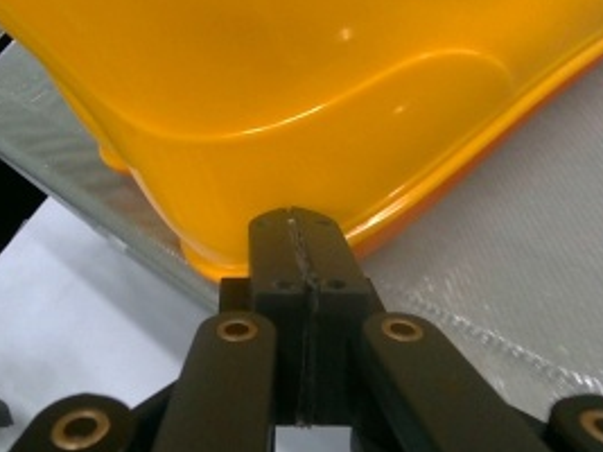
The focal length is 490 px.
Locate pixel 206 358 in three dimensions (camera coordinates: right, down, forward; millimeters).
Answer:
(-13, 18, 65)

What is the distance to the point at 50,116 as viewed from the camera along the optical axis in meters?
0.216

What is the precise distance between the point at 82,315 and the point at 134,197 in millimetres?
280

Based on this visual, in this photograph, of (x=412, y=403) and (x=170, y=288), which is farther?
(x=170, y=288)

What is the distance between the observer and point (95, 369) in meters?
0.368

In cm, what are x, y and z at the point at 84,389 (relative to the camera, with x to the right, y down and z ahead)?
(-16.7, 12.7, 36.3)

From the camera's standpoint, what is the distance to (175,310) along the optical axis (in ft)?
1.209

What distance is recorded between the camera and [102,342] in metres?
0.378

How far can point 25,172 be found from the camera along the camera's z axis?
0.640ft

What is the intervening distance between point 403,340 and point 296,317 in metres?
0.018

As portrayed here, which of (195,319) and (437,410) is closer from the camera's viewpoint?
(437,410)

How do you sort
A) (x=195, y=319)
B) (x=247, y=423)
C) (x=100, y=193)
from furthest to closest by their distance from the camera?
(x=195, y=319) → (x=100, y=193) → (x=247, y=423)

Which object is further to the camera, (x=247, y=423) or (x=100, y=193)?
(x=100, y=193)

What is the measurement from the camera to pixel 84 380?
366 millimetres

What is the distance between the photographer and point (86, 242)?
441 mm

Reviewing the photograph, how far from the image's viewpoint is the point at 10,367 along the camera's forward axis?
399 millimetres

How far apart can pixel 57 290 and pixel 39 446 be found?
0.423 meters

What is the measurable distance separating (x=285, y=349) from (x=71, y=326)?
376 millimetres

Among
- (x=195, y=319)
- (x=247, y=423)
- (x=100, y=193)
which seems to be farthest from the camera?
(x=195, y=319)

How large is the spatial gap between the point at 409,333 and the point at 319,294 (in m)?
0.015

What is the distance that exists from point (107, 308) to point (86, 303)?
2.4 centimetres

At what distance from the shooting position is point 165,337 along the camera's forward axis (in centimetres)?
35.9

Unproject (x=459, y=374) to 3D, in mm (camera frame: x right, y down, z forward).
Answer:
(20, 19, 65)
